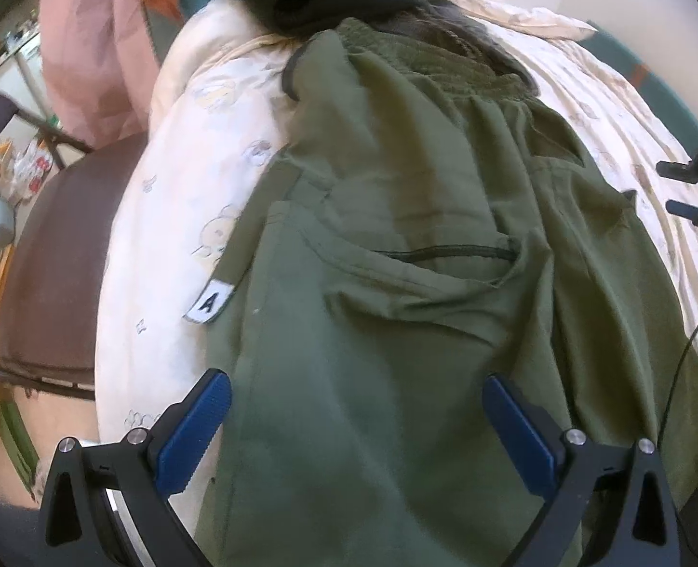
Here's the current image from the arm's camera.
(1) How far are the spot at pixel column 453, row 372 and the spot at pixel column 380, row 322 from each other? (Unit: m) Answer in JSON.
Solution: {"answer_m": 0.053}
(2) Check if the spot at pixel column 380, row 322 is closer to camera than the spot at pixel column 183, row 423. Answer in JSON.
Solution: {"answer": false}
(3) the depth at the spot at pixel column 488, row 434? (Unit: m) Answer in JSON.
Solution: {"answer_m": 0.141}
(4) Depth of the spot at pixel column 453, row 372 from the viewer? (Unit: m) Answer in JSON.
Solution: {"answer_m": 0.160}
